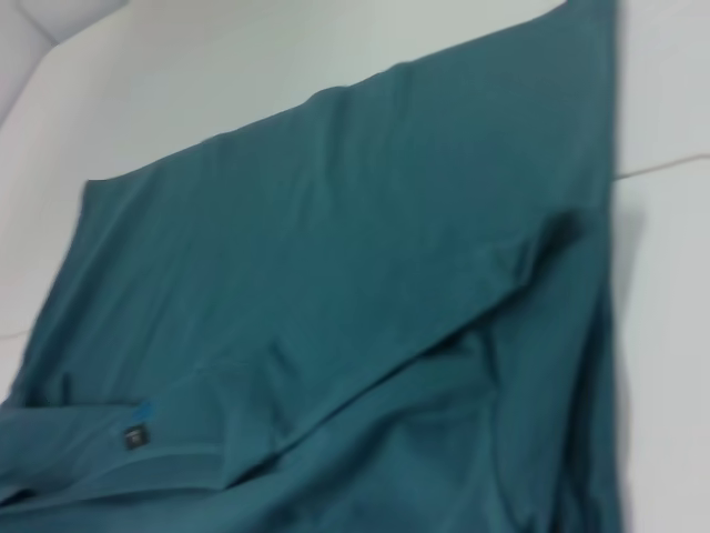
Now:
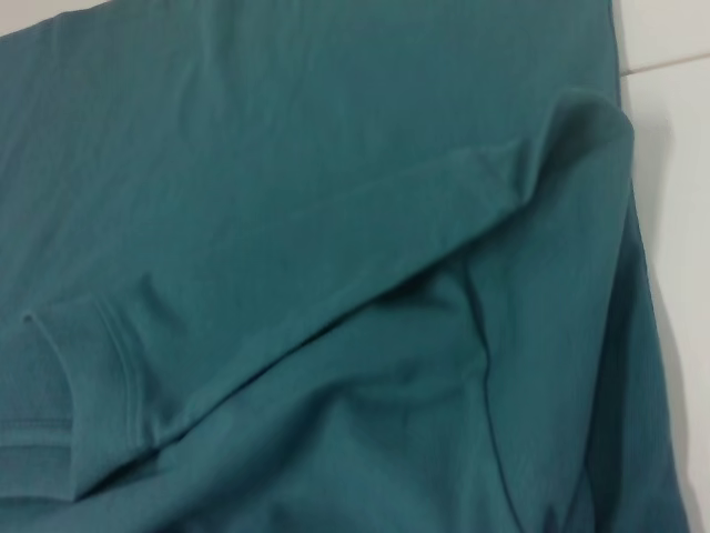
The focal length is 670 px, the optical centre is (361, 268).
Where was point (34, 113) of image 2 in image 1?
[199, 215]
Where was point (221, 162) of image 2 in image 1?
[326, 251]
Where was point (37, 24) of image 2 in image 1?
[199, 143]
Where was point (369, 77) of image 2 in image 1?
[433, 182]
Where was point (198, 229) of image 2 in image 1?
[309, 301]
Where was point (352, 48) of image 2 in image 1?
[421, 159]
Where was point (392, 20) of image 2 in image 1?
[451, 135]
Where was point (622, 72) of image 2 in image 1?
[616, 175]
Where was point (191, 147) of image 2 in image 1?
[306, 239]
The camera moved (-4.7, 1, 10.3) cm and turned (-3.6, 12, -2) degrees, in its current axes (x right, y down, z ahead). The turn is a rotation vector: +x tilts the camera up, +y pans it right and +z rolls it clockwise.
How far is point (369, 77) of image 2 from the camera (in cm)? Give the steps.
Same point in image 1: (433, 182)
Lens distortion: small
With the camera's turn undone = (433, 182) rotated by (3.6, -12, 2) degrees = (296, 139)
Disparity in x = 296 - 369 = -73 px
Pixels from centre = 296 - 361 = -65 px
Depth = (focal length · move right - pixels from centre · move ahead) / disparity = (670 · (-4.7) - (-65) · 10.3) / (-73) = (-3149 - (-669.5)) / (-73) = -2479.5 / (-73) = 34.0 cm
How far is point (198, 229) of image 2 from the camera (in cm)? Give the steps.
Same point in image 1: (309, 301)
Lens distortion: small
With the camera's turn undone = (309, 301) rotated by (3.6, -12, 2) degrees = (163, 255)
Disparity in x = 163 - 198 = -35 px
Pixels from centre = 163 - 361 = -198 px
Depth = (focal length · move right - pixels from centre · move ahead) / disparity = (670 · (-4.7) - (-198) · 10.3) / (-35) = (-3149 - (-2039.4)) / (-35) = -1109.6 / (-35) = 31.7 cm
